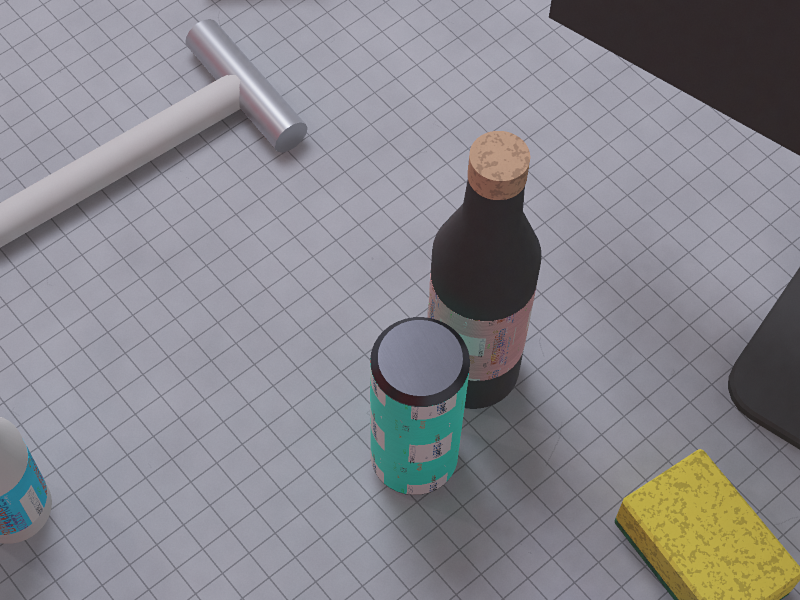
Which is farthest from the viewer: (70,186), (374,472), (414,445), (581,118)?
(581,118)

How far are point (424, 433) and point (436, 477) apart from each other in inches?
2.78

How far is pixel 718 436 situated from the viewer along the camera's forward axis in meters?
0.898

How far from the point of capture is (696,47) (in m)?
0.806

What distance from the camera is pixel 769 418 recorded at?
2.933 feet

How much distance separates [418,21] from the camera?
1053mm

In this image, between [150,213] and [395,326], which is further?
[150,213]

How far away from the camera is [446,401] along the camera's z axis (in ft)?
2.513

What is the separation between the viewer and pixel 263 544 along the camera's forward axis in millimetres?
860

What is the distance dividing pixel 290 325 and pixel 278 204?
92mm

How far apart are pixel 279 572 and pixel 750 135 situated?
1.454ft

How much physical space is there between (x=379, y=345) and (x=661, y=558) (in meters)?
0.209

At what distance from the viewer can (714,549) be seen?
0.825 meters

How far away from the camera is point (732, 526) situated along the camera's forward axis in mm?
832

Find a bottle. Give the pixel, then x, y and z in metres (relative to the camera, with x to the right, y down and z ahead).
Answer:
[488, 267], at (0.047, -0.017, 0.769)

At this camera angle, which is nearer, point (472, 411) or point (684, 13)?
point (684, 13)

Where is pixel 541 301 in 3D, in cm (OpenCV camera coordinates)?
(9.1, 0.1, 94.2)

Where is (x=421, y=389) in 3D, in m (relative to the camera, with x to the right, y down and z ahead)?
(0.011, 0.047, 0.762)
